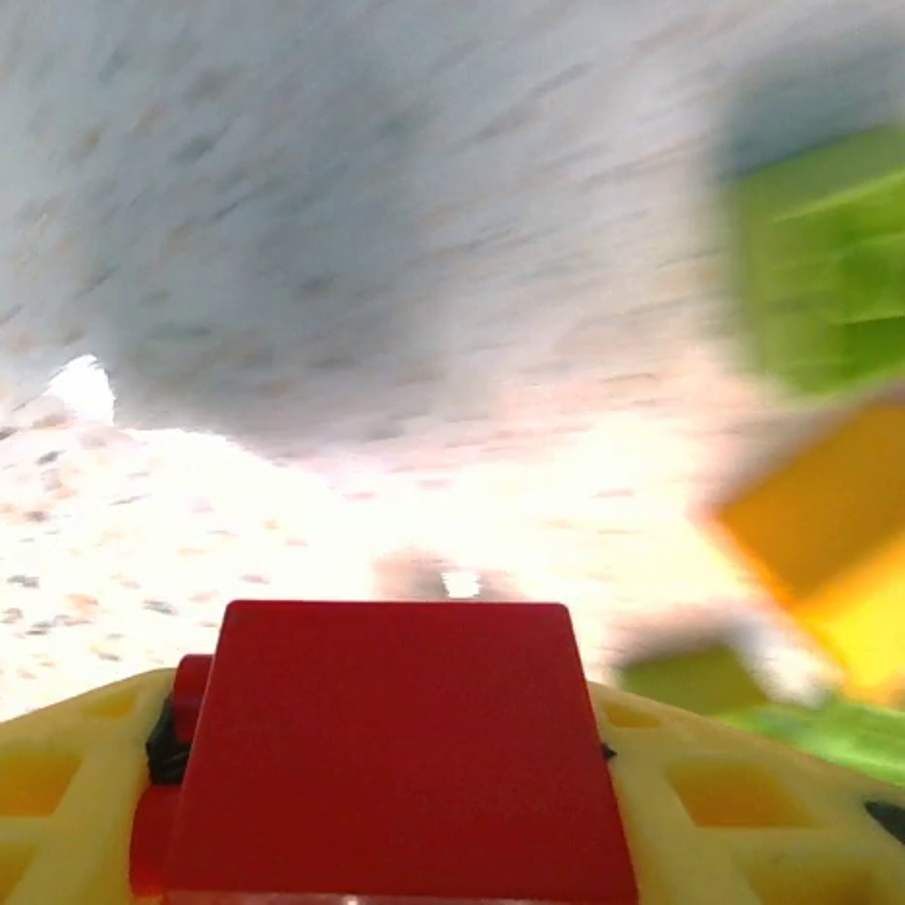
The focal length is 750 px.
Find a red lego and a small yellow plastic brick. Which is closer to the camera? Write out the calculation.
Red lego: pixel (392, 751), depth ≈ 6.7 cm
Small yellow plastic brick: pixel (859, 533), depth ≈ 12.4 cm
Comparison: 6.7 < 12.4
Closer: red lego
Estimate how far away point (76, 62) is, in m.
0.10
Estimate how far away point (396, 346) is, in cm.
12.1
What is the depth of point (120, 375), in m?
0.12
